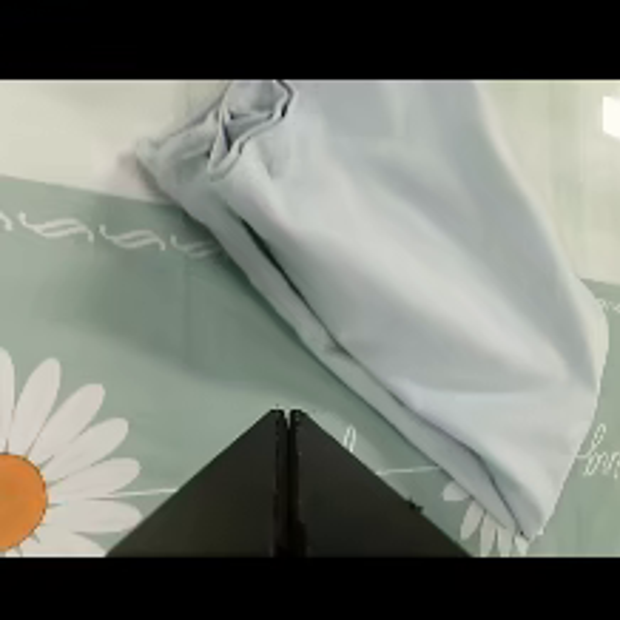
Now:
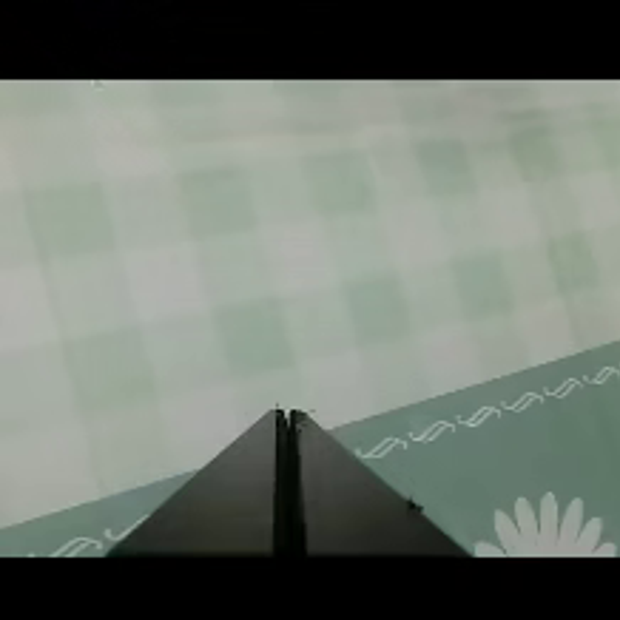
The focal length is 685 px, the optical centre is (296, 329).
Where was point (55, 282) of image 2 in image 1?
out of view
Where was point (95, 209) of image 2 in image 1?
out of view
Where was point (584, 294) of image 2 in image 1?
[574, 230]
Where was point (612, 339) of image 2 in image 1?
[587, 276]
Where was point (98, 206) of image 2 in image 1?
out of view
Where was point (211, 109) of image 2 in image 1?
out of view
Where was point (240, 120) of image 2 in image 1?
out of view
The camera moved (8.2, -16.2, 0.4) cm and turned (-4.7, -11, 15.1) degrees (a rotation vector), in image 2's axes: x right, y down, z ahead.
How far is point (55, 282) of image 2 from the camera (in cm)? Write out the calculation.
In image 1: out of view, so can't triangulate
Depth ≈ 34.1 cm
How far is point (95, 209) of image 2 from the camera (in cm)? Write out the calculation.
In image 1: out of view, so can't triangulate
Depth ≈ 35.5 cm
